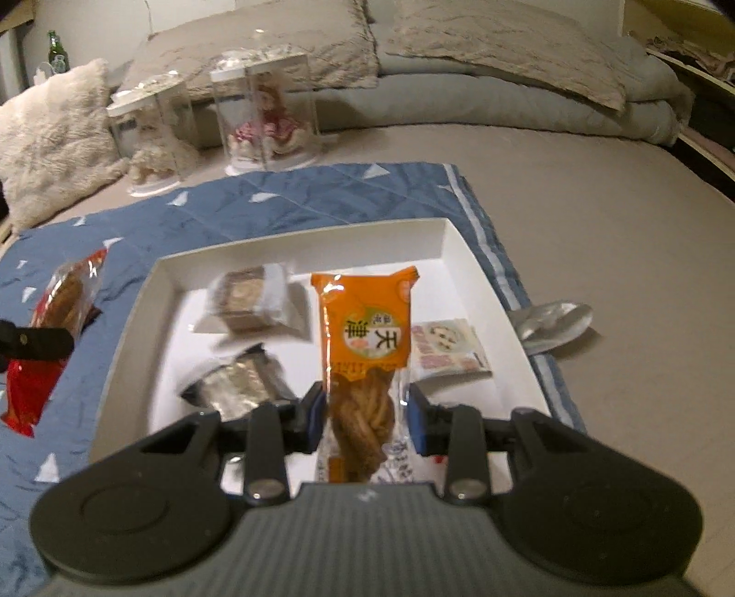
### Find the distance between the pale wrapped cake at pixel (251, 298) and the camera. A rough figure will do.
29 cm

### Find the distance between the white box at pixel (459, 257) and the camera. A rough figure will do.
32 cm

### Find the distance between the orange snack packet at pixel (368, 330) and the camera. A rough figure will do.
14 cm

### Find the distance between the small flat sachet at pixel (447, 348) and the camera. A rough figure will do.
28 cm

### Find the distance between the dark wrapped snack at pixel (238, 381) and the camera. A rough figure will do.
23 cm

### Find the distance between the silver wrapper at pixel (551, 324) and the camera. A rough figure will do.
29 cm

